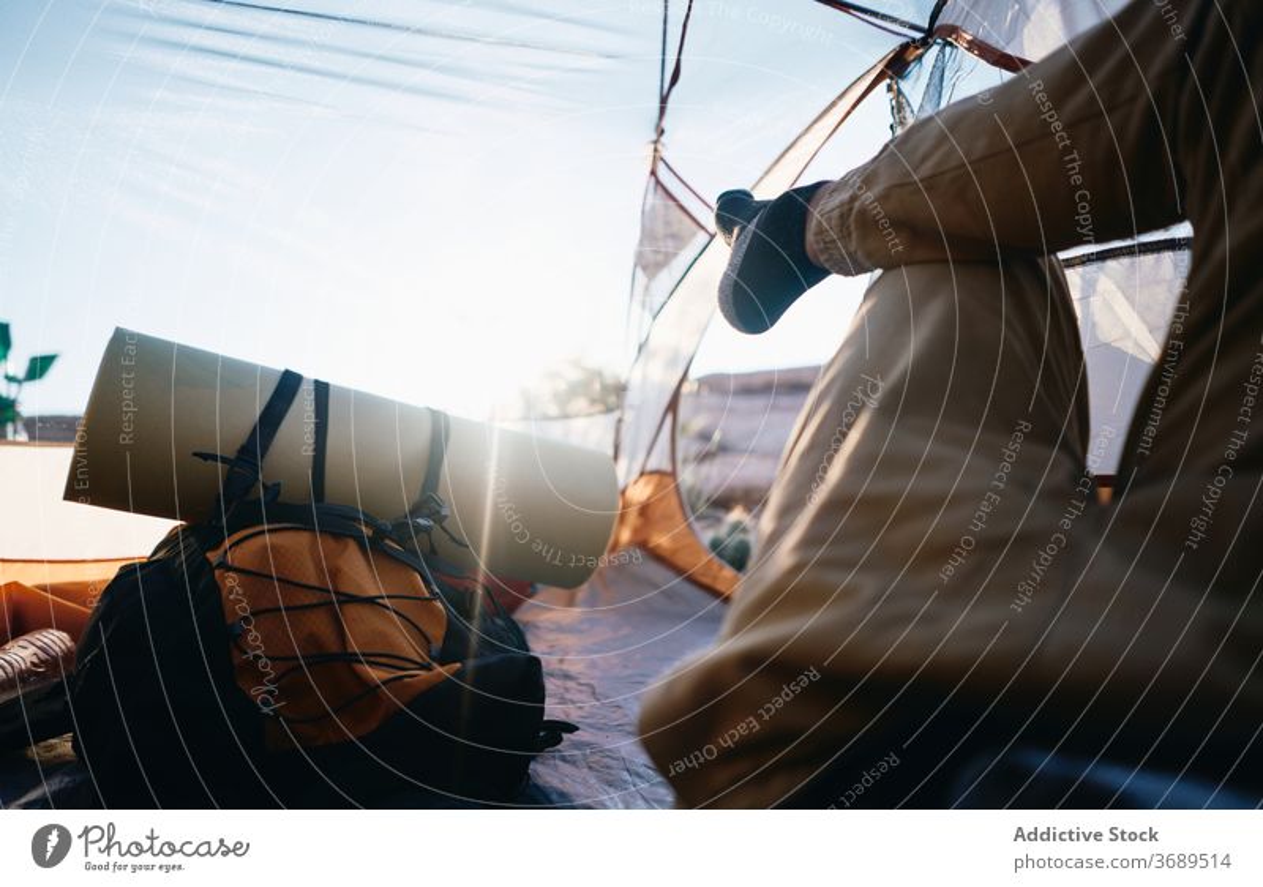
What would you say the width of the backpack @ (303, 655) is? Answer in cm. A rough figure will do. Number only. 35
Looking at this photo, what's the depth of the black backpack strap @ (256, 444)? Answer in cm. A rough figure will do. Number only. 80
Give me the longest visible dimension of the rolled sleeping mat @ (359, 461). Answer in cm. A rough figure will do. Number only. 59
which one closer to camera, the rolled sleeping mat @ (359, 461) or the backpack @ (303, 655)? backpack
